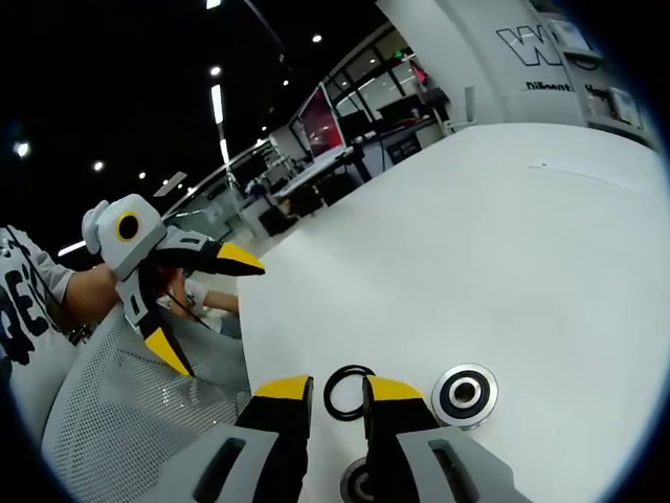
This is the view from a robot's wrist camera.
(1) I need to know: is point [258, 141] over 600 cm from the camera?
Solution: no
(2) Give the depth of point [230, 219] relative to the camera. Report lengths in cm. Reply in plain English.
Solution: Point [230, 219] has a depth from the camera of 425.2 cm.
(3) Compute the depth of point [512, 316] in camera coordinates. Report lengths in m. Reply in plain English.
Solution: Point [512, 316] sits 0.130 m from the camera.
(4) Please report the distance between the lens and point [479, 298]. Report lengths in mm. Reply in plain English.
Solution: From the viewpoint of this photo, point [479, 298] is 162 mm away.
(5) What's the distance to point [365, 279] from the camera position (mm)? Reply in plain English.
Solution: The distance between the lens and point [365, 279] is 268 mm.
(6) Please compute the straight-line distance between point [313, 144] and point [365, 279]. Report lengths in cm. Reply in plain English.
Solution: The distance from point [313, 144] to point [365, 279] is 72.2 cm.
